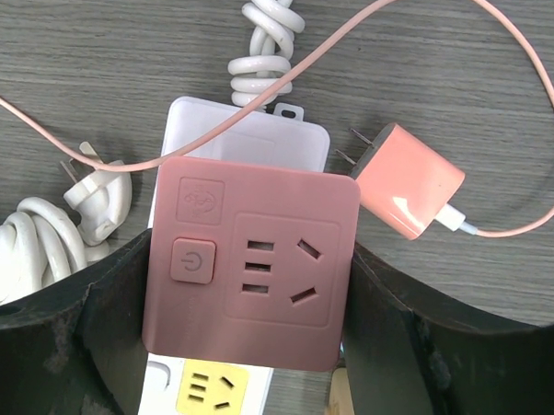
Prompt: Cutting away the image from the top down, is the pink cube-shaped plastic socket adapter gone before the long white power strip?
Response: No

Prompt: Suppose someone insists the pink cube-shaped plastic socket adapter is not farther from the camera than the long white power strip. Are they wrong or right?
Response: Right

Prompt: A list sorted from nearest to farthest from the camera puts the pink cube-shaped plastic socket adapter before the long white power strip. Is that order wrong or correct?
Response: Correct

